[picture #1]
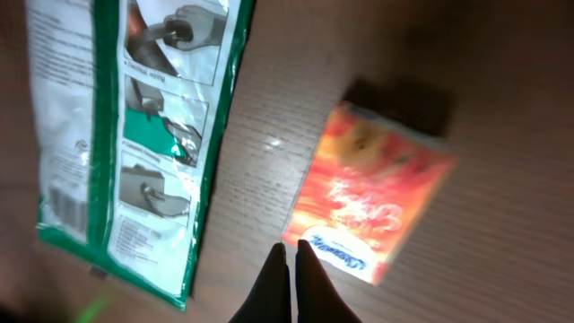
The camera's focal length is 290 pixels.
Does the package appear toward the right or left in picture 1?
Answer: right
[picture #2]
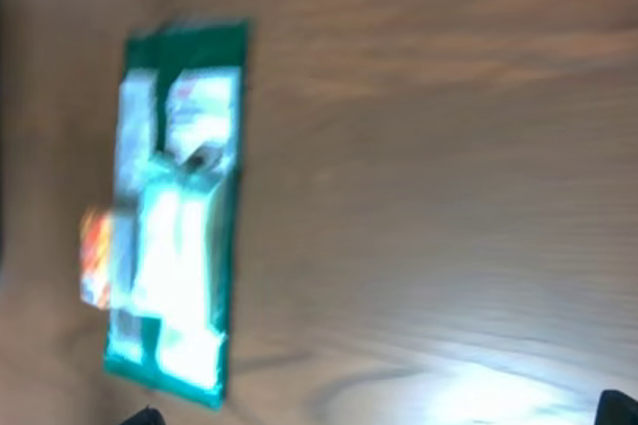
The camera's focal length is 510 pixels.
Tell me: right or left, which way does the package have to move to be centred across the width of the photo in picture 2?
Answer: right
